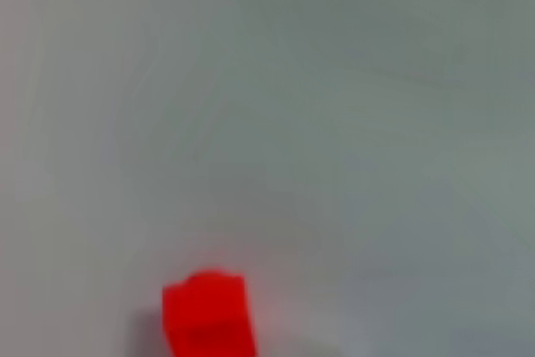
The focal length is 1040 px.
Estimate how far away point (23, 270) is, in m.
0.205
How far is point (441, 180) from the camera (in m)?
0.209
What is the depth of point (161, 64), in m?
0.210
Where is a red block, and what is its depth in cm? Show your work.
Pixel: (204, 311)
Edges: (162, 328), (248, 313)
Size in pixels = √((248 - 162)² + (328 - 313)²) = 87 px
Actual size ≈ 1.6 cm
Depth = focal length · actual size / size in pixels = 1040 · 1.6 / 87 = 19.1 cm
